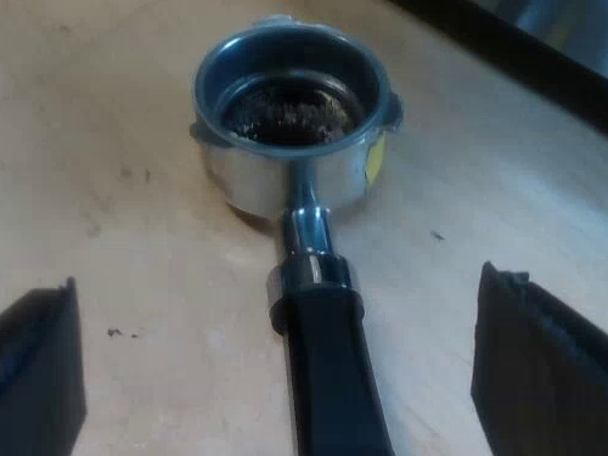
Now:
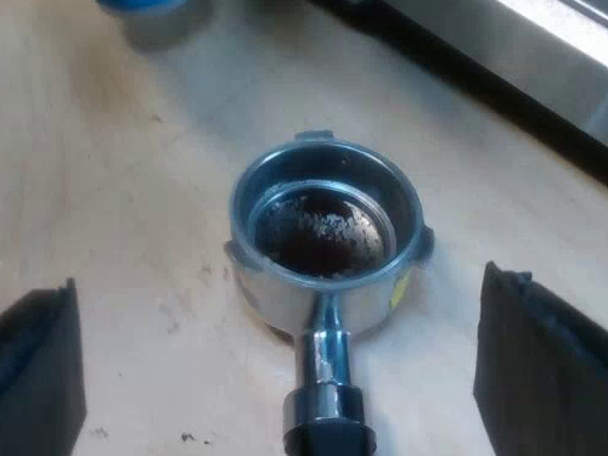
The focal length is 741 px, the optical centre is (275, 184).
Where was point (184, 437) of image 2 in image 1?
[110, 332]
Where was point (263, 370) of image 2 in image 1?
[191, 265]
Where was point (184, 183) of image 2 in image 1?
[98, 91]
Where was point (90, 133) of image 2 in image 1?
out of view
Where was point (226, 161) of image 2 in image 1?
[142, 68]
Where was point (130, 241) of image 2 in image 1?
[43, 149]
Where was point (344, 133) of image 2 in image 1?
hidden
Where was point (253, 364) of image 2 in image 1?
[180, 260]
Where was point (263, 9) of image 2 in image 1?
out of view
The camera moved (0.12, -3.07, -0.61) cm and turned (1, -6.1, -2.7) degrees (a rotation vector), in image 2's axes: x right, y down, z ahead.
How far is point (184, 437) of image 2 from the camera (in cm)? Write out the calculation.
Match in image 1: (110, 332)
Lens distortion: small
With the camera's turn undone = (110, 332) rotated by (-1, 6.1, 2.7) degrees = (184, 337)
Disparity in y = 337 - 437 = -100 px
Pixels from centre = 337 - 184 = 153 px
Depth = (focal length * move down - pixels from centre * move ahead) / disparity = (741 * (-3.07) - 153 * (-0.61)) / (-100) = (-2274.87 - (-93.33)) / (-100) = -2181.54 / (-100) = 21.8 cm
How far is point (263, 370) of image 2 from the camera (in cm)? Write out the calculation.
Match in image 1: (191, 265)
Lens distortion: small
With the camera's turn undone = (191, 265) rotated by (-1, 6.1, 2.7) degrees = (266, 275)
Disparity in y = 275 - 370 = -95 px
Pixels from centre = 275 - 184 = 91 px
Depth = (focal length * move down - pixels from centre * move ahead) / disparity = (741 * (-3.07) - 91 * (-0.61)) / (-95) = (-2274.87 - (-55.51)) / (-95) = -2219.36 / (-95) = 23.4 cm
